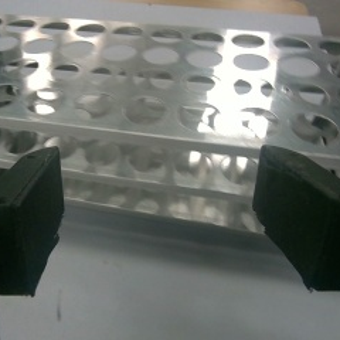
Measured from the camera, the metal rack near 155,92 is 14.3 cm away.
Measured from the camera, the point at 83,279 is 15.8 cm away.
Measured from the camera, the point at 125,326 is 14.5 cm away.
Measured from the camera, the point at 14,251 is 6.8 cm away.
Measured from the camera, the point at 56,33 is 17.8 cm away.
